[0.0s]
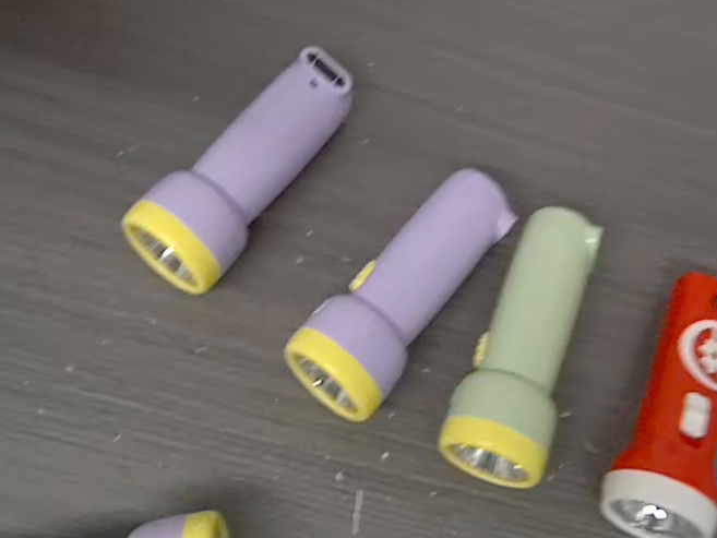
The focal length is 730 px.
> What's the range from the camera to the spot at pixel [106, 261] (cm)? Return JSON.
{"estimate_cm": 36.0}
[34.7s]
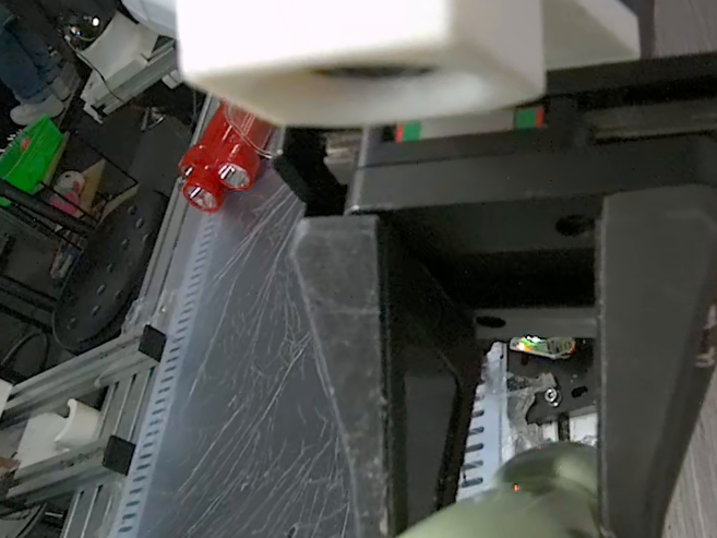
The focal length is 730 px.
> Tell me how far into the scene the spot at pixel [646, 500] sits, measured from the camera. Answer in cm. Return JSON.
{"estimate_cm": 11.7}
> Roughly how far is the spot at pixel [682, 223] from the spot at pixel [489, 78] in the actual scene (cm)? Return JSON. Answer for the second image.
{"estimate_cm": 6.1}
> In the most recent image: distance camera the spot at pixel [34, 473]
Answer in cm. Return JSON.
{"estimate_cm": 80.3}
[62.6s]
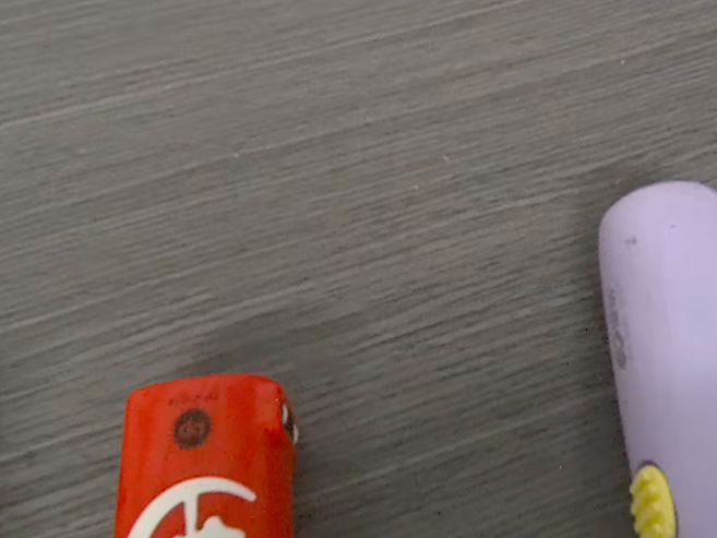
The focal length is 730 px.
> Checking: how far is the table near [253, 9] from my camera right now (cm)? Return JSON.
{"estimate_cm": 25.7}
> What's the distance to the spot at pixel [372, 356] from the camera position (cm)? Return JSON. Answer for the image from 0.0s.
{"estimate_cm": 29.7}
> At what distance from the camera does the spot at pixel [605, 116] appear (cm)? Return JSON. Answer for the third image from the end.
{"estimate_cm": 39.1}
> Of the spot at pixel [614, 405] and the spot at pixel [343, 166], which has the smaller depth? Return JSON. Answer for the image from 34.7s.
{"estimate": "spot at pixel [614, 405]"}
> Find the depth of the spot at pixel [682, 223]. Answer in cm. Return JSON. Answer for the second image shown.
{"estimate_cm": 11.9}
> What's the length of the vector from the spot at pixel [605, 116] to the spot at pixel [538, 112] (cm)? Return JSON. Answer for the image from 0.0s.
{"estimate_cm": 3.8}
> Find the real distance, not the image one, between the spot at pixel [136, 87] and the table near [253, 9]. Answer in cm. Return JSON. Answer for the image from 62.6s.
{"estimate_cm": 4.6}
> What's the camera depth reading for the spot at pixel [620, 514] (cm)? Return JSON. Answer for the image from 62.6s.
{"estimate_cm": 17.2}
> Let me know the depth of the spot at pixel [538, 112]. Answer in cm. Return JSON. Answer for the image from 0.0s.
{"estimate_cm": 39.1}
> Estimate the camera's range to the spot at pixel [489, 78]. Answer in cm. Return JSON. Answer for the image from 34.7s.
{"estimate_cm": 7.5}
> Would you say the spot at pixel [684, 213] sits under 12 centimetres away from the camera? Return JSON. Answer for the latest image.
{"estimate": false}
